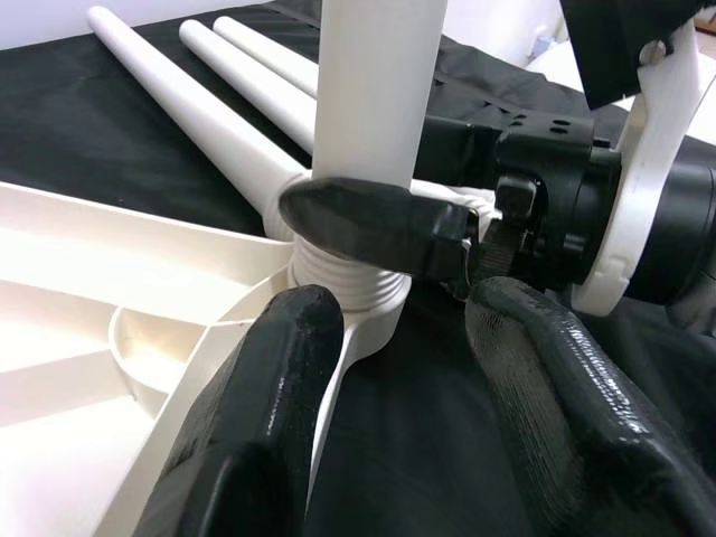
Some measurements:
(1) If you measured straight from the point at (597,159) to the socket at (346,293) with a ruler, what would you get? Report lengths in inches.
Solution: 3.7 in
(2) Guess how far the socket at (346,293) is from the lens. Report lengths in inches.
Solution: 6.8 in
(3) How far off is the cloth at (401,403) from whoever took this picture? Report lengths in inches.
Solution: 7.7 in
(4) Give me the range from the camera to the point at (323,365). Report lengths in inches.
Solution: 3.1 in
(5) Tell me the distance between the cloth at (401,403) and the point at (562,432). Report lengths in inches.
Solution: 5.5 in
(6) 9 in — is the point at (578,213) closer than that to the camera? Reply YES or NO.
Solution: YES
